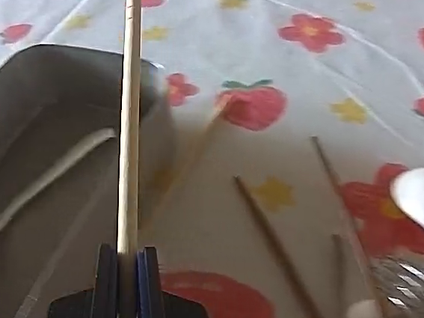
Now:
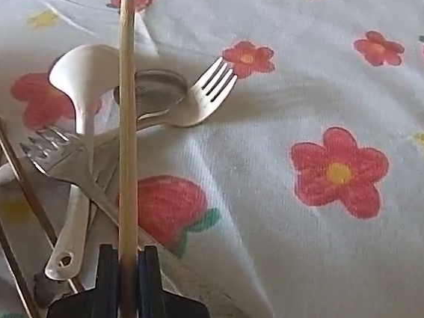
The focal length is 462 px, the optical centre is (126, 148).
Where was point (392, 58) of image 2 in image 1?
out of view
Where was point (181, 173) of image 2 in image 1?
out of view
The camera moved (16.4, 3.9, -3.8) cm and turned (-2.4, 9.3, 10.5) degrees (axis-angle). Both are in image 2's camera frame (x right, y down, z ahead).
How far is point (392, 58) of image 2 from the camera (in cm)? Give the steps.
Match in image 1: out of view, so can't triangulate
Estimated depth: about 26.8 cm
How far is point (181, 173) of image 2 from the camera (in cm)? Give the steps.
Match in image 1: out of view, so can't triangulate
Estimated depth: about 24.4 cm
